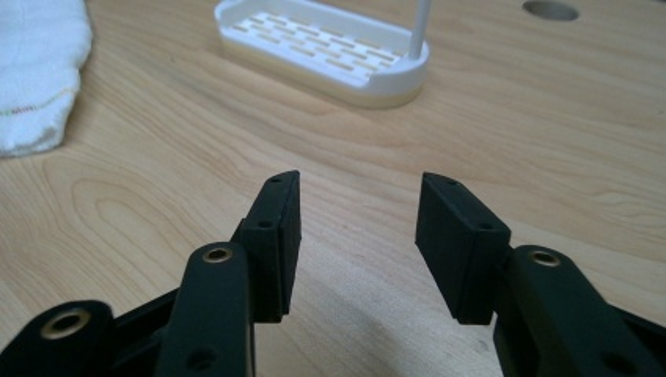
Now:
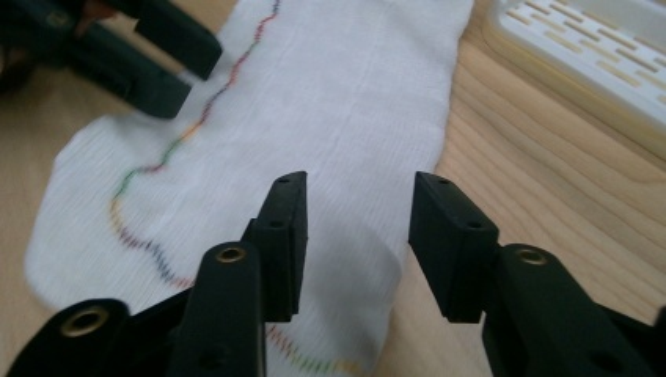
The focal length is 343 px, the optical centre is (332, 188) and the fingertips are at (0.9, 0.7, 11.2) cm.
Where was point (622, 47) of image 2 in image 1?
[309, 35]
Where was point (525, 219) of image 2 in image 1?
[231, 154]
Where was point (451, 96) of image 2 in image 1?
[184, 86]
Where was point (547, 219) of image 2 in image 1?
[246, 150]
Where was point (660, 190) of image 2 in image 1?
[331, 117]
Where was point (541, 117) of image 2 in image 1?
[256, 89]
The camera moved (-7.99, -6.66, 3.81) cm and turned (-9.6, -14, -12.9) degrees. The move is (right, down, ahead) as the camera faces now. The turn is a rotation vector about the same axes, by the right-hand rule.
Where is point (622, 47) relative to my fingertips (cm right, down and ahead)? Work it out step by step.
Match in image 1: (309, 35)
Lens distortion: small
Corrected for the turn = (309, 35) rotated by (9.6, 14, 12.9) degrees = (442, -37)
Shift in x = 442 - 622 = -180 px
Pixels from centre = 442 - 332 = 110 px
Depth = (focal length * move right - pixels from centre * move ahead) / shift = (343 * (-7.99) - 110 * 3.81) / (-180) = (-2740.57 - 419.1) / (-180) = -3159.67 / (-180) = 17.6 cm
Right of the camera ~ 15.1 cm
Down from the camera ~ -7.3 cm
Offset = (right, down, depth) - fingertips = (15.1, -7.3, 17.6) - (0.9, 0.7, 11.2) = (14.2, -8.0, 6.4) cm
Is that point where the fingertips would close? no
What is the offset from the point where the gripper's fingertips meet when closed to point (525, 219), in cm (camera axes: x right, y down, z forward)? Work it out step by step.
Match in image 1: (231, 154)
Lens distortion: small
Corrected for the turn = (231, 154) rotated by (9.6, 14, 12.9) degrees = (332, 84)
Shift in x = 332 - 525 = -193 px
Pixels from centre = 332 - 332 = 0 px
Depth = (focal length * move right - pixels from centre * move ahead) / shift = (343 * (-7.99) - 0 * 3.81) / (-193) = (-2740.57 - 0) / (-193) = -2740.57 / (-193) = 14.2 cm
Right of the camera = (x - centre x) * depth / focal length = (525 - 332) * 14.2 / 343 = 8.0 cm
Down from the camera = (y - centre y) * depth / focal length = (219 - 188) * 14.2 / 343 = 1.3 cm
Offset = (right, down, depth) - fingertips = (8.0, 1.3, 14.2) - (0.9, 0.7, 11.2) = (7.1, 0.6, 3.0) cm
Is that point where the fingertips would close? no
